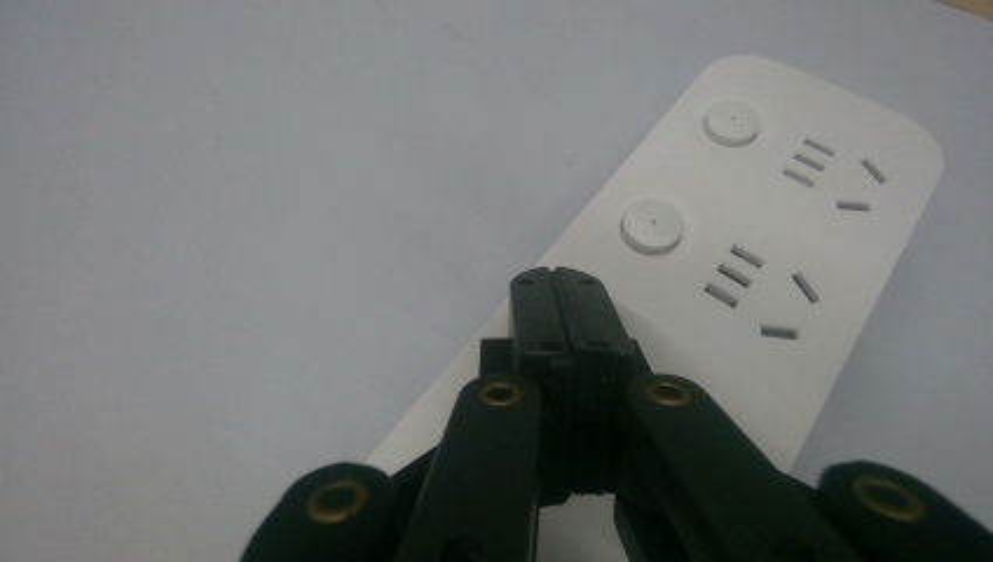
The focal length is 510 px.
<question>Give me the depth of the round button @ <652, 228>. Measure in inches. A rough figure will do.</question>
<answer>5 in</answer>
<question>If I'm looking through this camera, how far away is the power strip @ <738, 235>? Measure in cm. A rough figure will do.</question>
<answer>12 cm</answer>
